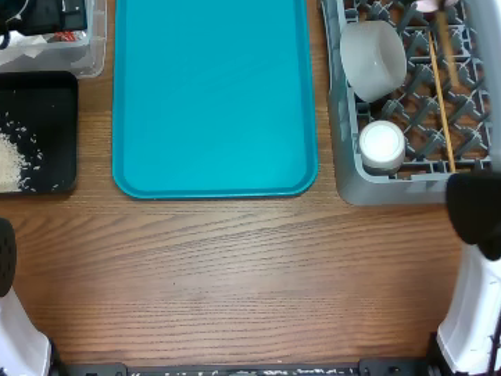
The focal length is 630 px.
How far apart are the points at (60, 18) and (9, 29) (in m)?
0.055
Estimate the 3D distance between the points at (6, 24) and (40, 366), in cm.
35.6
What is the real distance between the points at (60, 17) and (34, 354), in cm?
34.6
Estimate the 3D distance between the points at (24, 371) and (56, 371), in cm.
7.2
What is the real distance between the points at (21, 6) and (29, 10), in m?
0.020
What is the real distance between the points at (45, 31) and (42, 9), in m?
0.026
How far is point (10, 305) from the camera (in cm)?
58.7
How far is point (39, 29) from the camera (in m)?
0.658
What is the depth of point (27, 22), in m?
0.650
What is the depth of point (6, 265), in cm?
50.8
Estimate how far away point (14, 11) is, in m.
0.620
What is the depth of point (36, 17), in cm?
65.0
